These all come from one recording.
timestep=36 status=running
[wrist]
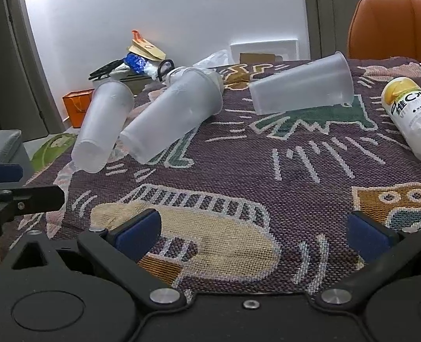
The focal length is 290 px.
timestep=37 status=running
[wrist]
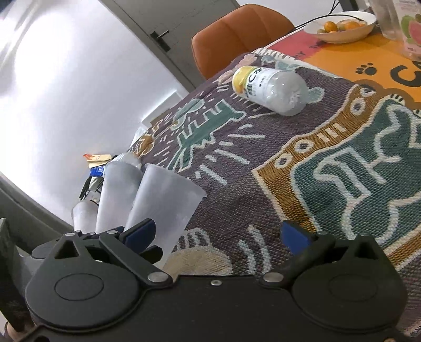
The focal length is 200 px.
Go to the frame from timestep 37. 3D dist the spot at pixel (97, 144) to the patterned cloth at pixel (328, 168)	83.9 inches
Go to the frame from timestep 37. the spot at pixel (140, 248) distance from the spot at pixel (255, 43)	35.1 inches
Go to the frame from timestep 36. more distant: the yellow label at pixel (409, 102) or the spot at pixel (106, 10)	The spot at pixel (106, 10)
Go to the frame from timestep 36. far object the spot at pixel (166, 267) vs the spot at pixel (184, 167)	The spot at pixel (184, 167)
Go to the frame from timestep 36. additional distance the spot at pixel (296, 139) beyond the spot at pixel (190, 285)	5.3 inches
